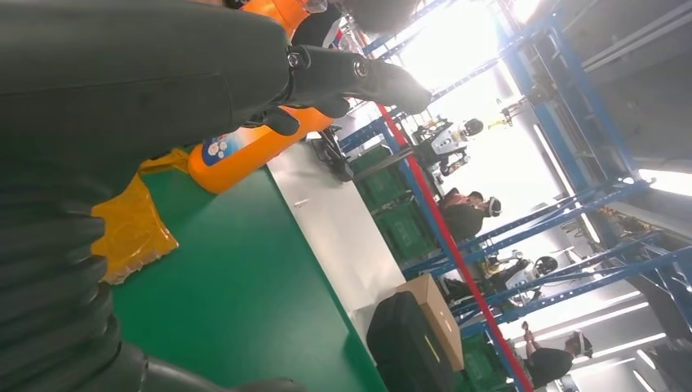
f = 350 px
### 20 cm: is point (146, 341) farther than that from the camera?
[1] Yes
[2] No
1

